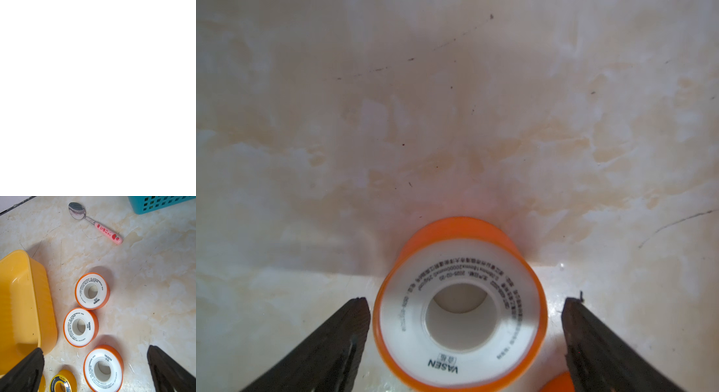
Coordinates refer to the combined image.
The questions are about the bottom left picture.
* **L/R offset from the fingertips to the box at pixel <11, 306>:** 26 cm to the left
* **approach-axis distance from the jaw tips to the orange rolls at pixel <103, 369>:** 6 cm
* **the orange rolls at pixel <103, 369> side relative to gripper (left/right):** right
* **the box at pixel <11, 306> approach depth from the gripper tips:** 21 cm
